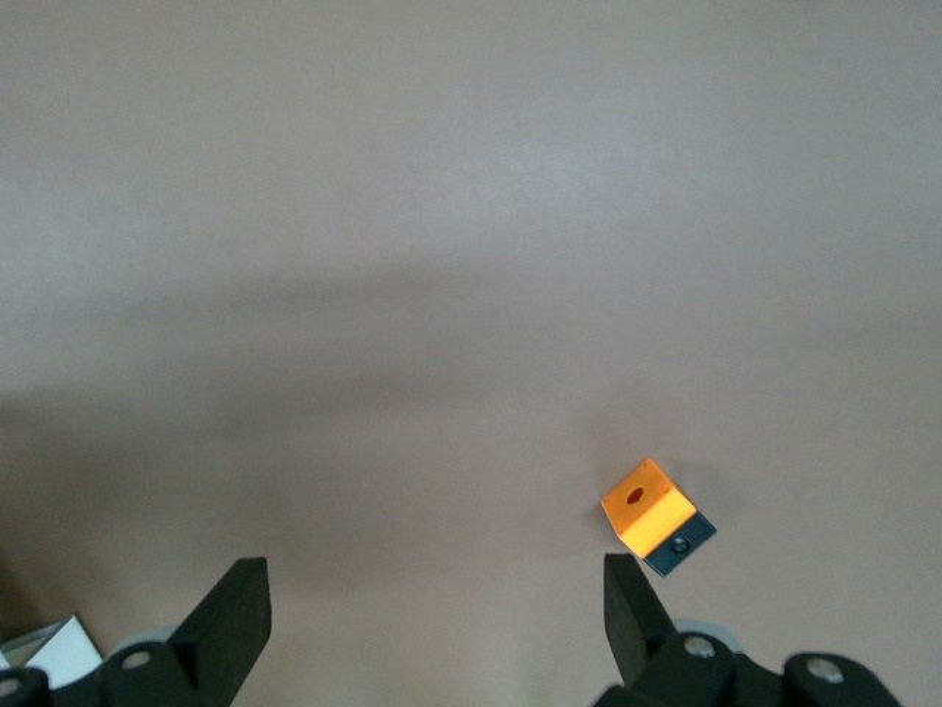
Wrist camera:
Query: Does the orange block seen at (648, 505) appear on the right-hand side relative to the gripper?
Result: yes
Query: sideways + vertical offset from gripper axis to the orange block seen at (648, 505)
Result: 17.9 cm to the right, 12.6 cm down
